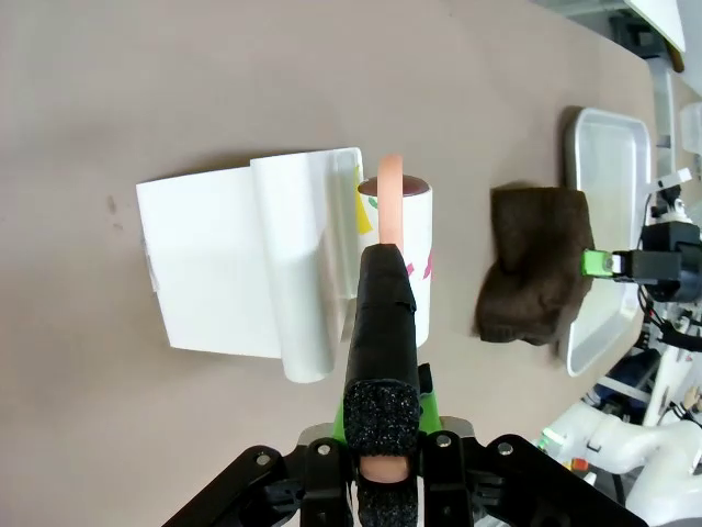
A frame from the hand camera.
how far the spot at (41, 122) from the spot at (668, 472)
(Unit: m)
0.954 m
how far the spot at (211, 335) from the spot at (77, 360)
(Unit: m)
0.093 m
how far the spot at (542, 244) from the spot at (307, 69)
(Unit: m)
0.272 m
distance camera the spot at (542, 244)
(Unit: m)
0.365 m
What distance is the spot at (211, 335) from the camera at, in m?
0.216 m
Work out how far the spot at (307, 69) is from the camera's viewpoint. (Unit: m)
0.242 m
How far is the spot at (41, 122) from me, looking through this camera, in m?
0.164 m
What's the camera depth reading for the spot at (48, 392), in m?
0.193 m
